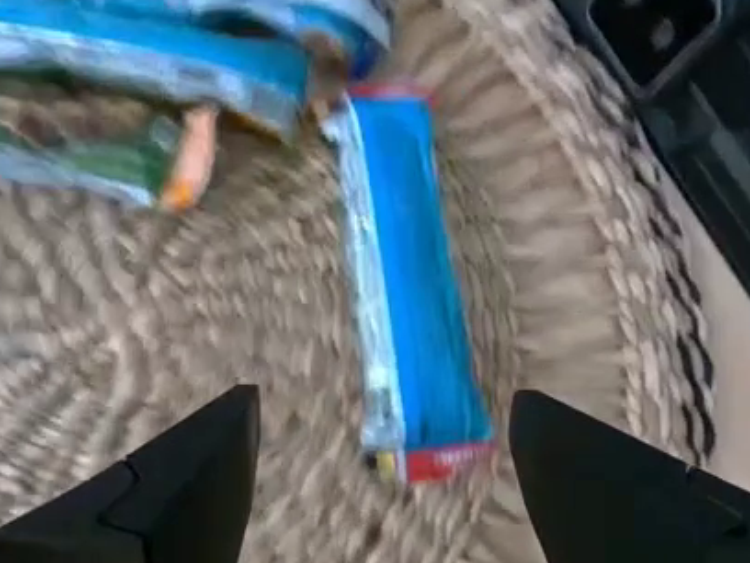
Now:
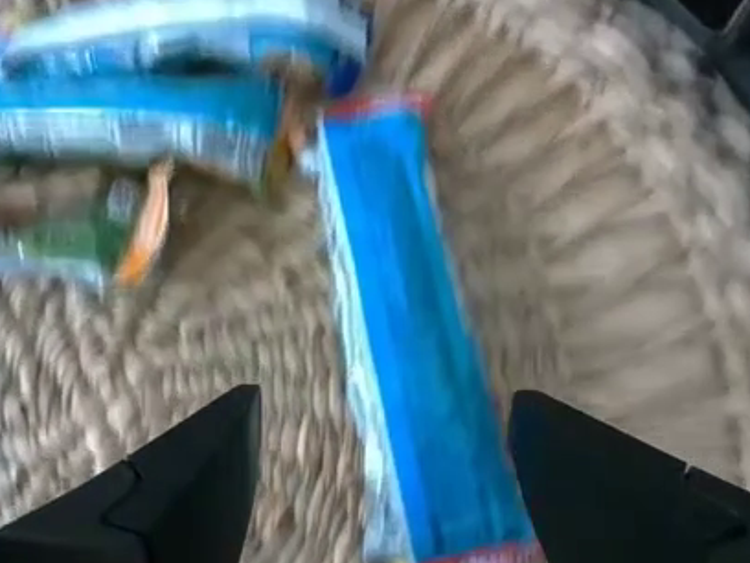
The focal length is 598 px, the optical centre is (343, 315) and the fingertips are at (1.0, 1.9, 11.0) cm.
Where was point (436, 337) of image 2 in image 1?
[435, 288]
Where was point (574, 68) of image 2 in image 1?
[539, 95]
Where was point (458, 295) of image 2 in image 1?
[450, 258]
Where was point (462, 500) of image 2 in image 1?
[445, 409]
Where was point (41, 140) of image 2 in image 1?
[89, 66]
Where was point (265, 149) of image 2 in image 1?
[297, 113]
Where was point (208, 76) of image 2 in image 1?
[253, 40]
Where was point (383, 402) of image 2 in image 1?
[392, 332]
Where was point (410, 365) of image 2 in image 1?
[416, 307]
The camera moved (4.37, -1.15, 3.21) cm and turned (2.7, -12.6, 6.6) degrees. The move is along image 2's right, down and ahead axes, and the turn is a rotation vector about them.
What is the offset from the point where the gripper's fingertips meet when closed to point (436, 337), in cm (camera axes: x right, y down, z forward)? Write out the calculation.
In image 1: (435, 288)
Lens distortion: small
Without the rotation = (435, 288) rotated by (-2.7, 12.6, -6.6) degrees = (574, 297)
Parallax in x = 574 - 436 = 138 px
Pixels from centre = 574 - 343 = 231 px
Depth = (focal length * move right - pixels from centre * move ahead) / parallax = (598 * 4.37 - 231 * 3.21) / 138 = (2613.26 - 741.51) / 138 = 1871.75 / 138 = 13.6 cm
Right of the camera = (x - centre x) * depth / focal length = (436 - 343) * 13.6 / 598 = 2.1 cm
Down from the camera = (y - centre y) * depth / focal length = (337 - 315) * 13.6 / 598 = 0.5 cm
Offset = (right, down, depth) - fingertips = (2.1, 0.5, 13.6) - (1.0, 1.9, 11.0) = (1.1, -1.4, 2.6) cm
Between the fingers? no
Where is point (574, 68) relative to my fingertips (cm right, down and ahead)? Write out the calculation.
In image 1: (539, 95)
Lens distortion: small
Without the rotation = (539, 95) rotated by (-2.7, 12.6, -6.6) degrees = (665, 76)
Parallax in x = 665 - 574 = 91 px
Pixels from centre = 665 - 343 = 322 px
Depth = (focal length * move right - pixels from centre * move ahead) / parallax = (598 * 4.37 - 322 * 3.21) / 91 = (2613.26 - 1033.62) / 91 = 1579.64 / 91 = 17.4 cm
Right of the camera = (x - centre x) * depth / focal length = (574 - 343) * 17.4 / 598 = 6.7 cm
Down from the camera = (y - centre y) * depth / focal length = (68 - 315) * 17.4 / 598 = -7.2 cm
Offset = (right, down, depth) - fingertips = (6.7, -7.2, 17.4) - (1.0, 1.9, 11.0) = (5.7, -9.1, 6.4) cm
Between the fingers? no
